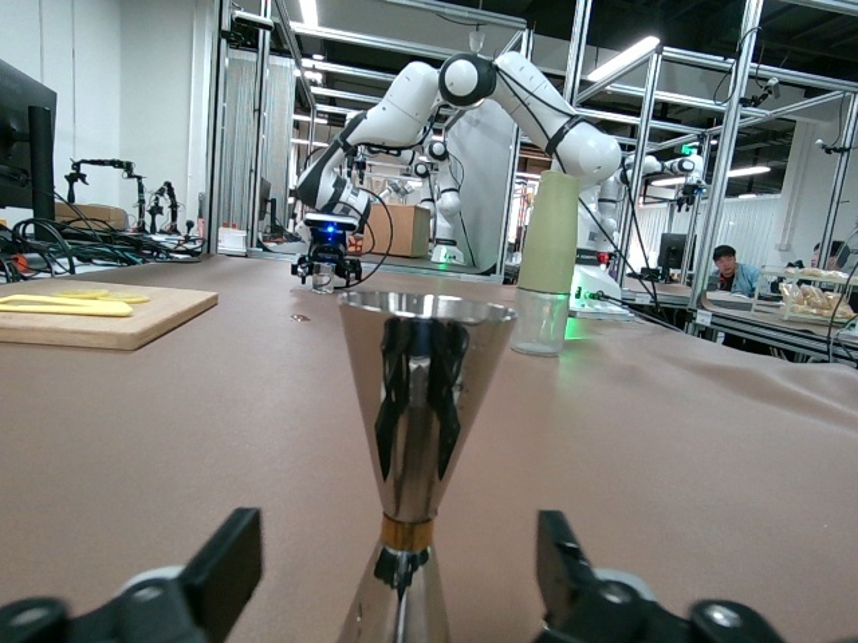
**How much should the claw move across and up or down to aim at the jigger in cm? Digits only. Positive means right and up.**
(0.8, 6.0)

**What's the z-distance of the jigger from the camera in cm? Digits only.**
11.8

